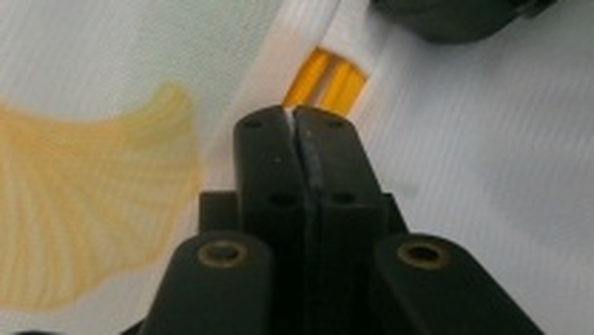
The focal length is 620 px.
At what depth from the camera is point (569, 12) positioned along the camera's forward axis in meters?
0.133

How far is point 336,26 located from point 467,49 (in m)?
0.028

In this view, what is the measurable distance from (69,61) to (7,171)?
2.3 cm

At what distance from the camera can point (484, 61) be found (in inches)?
4.98

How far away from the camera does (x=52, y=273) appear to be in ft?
0.328

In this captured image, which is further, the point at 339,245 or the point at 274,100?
the point at 274,100

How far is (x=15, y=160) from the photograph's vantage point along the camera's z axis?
0.103m

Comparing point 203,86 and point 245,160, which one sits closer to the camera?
point 245,160

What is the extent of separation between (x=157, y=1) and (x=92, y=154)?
0.032 meters

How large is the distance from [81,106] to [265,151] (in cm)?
4.4

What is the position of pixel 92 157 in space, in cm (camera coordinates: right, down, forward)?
(-3.6, -0.2, 10.6)

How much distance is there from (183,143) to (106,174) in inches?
0.58

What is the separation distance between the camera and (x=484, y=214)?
0.391 ft

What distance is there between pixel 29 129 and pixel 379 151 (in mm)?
64

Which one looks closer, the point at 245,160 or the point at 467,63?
the point at 245,160

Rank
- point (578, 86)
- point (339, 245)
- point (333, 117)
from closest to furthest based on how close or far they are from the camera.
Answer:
point (339, 245) < point (333, 117) < point (578, 86)

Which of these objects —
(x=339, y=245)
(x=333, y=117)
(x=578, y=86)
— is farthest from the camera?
(x=578, y=86)

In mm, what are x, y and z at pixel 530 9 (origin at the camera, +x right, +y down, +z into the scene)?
(40, -27, 110)

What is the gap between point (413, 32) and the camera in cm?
12.2

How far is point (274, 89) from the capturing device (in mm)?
115

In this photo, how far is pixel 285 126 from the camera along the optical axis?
91 mm

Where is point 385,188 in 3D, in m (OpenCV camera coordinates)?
(0.016, 0.004, 0.117)

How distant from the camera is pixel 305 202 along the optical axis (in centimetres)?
6.9
